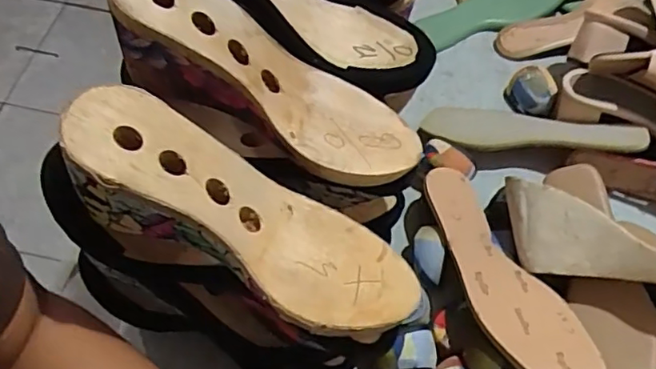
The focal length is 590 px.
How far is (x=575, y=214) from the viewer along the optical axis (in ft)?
1.724

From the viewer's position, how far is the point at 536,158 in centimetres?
65.6

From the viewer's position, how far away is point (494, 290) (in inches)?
20.85

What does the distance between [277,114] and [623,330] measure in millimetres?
362

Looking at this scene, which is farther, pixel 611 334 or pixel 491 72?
pixel 491 72

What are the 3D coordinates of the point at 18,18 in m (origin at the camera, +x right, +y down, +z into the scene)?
(-0.867, -0.463, 1.644)

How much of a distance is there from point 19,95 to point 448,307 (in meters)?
1.442

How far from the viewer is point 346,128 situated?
1.421 ft

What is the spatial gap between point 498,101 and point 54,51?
1.348 meters

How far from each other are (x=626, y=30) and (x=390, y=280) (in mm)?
475

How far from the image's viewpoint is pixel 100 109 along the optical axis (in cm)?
32.1

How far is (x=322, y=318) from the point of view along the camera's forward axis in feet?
1.176

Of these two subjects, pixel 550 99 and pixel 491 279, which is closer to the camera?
pixel 491 279

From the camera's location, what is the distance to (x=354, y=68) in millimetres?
459

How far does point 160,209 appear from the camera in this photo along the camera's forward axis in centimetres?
32.5

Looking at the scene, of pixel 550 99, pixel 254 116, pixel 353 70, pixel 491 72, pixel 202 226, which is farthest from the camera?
pixel 491 72

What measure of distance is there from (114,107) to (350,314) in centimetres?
18.4

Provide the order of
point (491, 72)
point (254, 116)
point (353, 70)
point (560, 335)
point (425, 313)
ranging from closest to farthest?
1. point (254, 116)
2. point (353, 70)
3. point (560, 335)
4. point (425, 313)
5. point (491, 72)

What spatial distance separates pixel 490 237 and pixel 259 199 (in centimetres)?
28.2

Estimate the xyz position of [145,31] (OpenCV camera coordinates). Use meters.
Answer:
(-0.107, -0.089, 0.343)

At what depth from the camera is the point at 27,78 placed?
5.292ft

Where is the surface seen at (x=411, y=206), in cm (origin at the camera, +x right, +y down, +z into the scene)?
(9.4, 2.5, 66.0)

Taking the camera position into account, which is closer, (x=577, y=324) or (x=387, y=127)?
(x=387, y=127)
